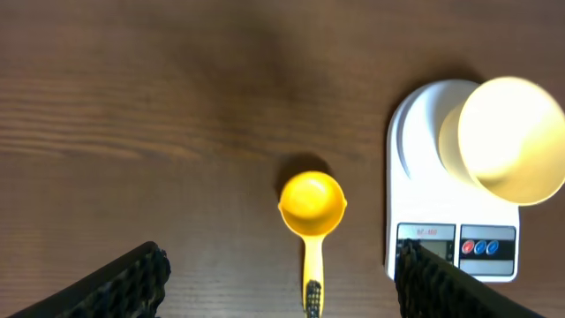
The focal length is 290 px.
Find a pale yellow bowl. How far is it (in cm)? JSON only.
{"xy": [511, 137], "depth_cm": 29.1}
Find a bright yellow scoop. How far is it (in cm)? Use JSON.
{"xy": [311, 203], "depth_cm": 30.8}
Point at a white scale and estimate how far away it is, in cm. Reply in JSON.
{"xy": [415, 177], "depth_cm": 29.6}
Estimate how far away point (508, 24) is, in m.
0.378
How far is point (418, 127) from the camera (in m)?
0.299
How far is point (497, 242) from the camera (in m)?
0.313
